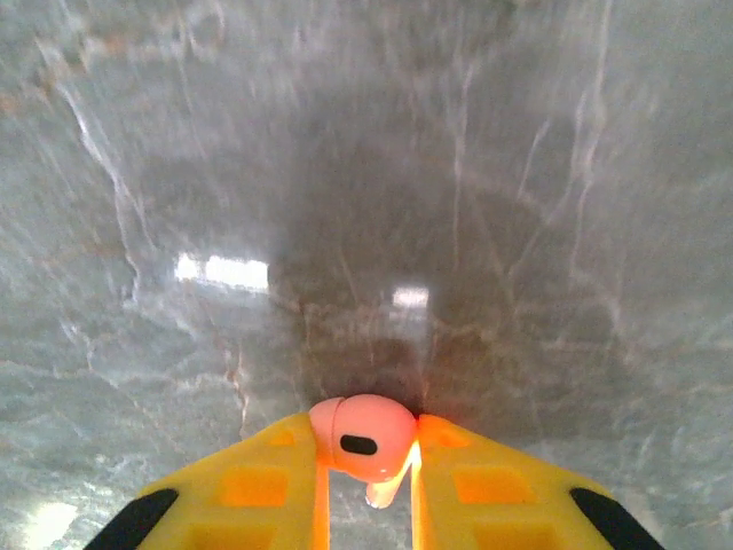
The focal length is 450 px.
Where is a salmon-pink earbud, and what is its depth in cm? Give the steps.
Position in the image: (364, 432)
Opposite edges: (323, 402), (405, 470)
Size in pixels = √((405 − 323)² + (470 − 402)²) = 107 px
Real size ≈ 2.0 cm
Distance = focal length × real size / size in pixels = 450 × 2.0 / 107 = 8.4 cm
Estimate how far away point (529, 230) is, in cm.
6.5
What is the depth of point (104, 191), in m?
0.070
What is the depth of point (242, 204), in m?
0.069
